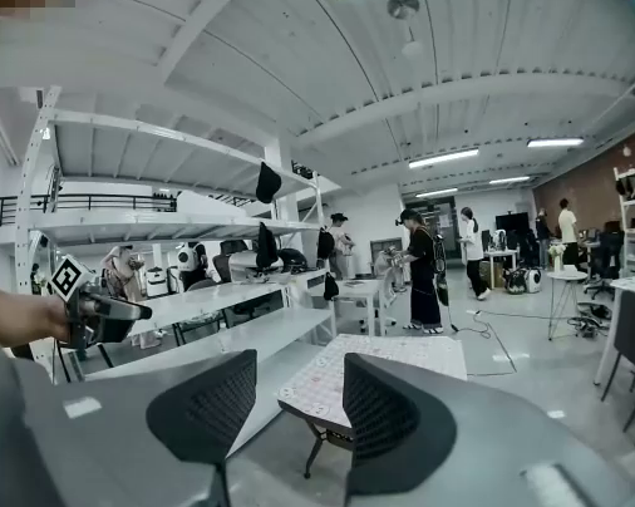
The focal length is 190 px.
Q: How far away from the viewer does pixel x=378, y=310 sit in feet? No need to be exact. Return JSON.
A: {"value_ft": 8}
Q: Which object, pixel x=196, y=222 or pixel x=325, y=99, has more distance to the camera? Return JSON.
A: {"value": "pixel x=325, y=99"}
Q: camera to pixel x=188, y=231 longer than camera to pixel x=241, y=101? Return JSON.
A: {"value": false}
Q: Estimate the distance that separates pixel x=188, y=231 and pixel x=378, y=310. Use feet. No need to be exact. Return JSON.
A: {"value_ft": 8}
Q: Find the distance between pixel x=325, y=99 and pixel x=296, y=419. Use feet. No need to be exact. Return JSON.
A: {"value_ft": 10}
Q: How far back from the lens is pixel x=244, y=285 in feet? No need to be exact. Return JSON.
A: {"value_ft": 4}
